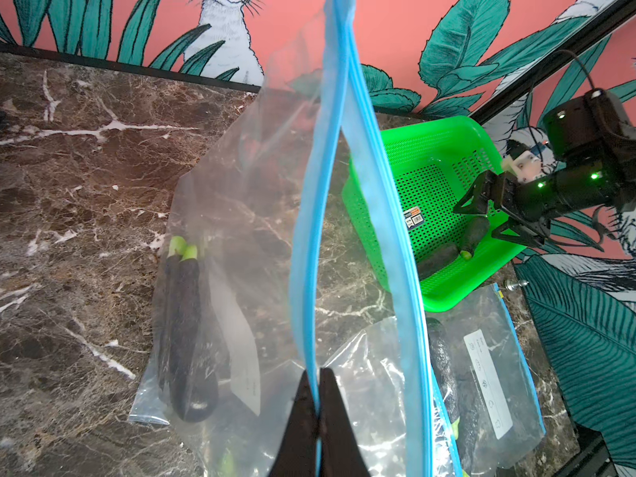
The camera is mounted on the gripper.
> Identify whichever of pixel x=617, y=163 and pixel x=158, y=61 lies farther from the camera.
Pixel x=158, y=61
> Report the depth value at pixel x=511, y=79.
64.5 centimetres
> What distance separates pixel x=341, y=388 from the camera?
37.5 centimetres
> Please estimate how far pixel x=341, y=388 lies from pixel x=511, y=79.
76.3 centimetres
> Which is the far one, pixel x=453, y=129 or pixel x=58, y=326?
Pixel x=453, y=129
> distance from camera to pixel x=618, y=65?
51.2 centimetres
